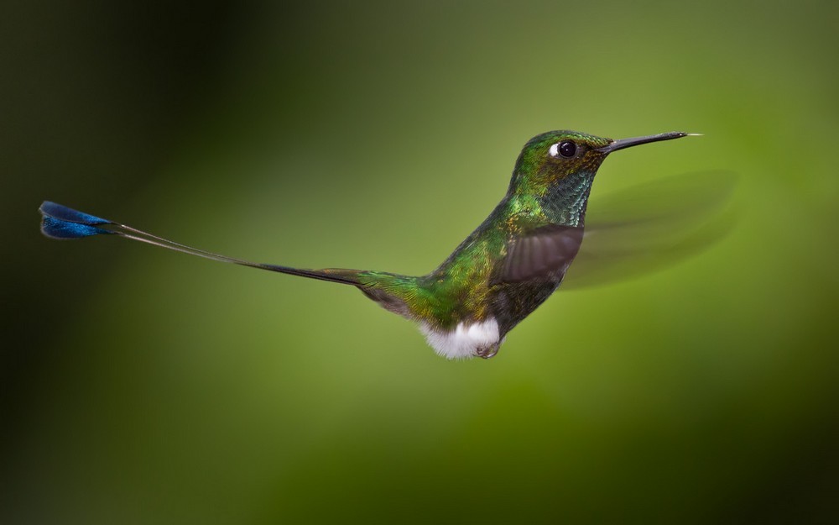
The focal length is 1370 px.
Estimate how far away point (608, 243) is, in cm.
21.6
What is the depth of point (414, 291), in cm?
24.5
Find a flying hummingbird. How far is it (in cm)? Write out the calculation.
Position in the image: (477, 262)
Edges: (44, 232), (684, 136)
Span in the image = sqrt((684 - 44)^2 + (232 - 136)^2) = 647 px
Actual span: about 10.9 cm
Distance from the camera = focal length * actual span / span in the image = 1370 * 10.9 / 647 = 23.1 cm
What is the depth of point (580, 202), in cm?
22.5
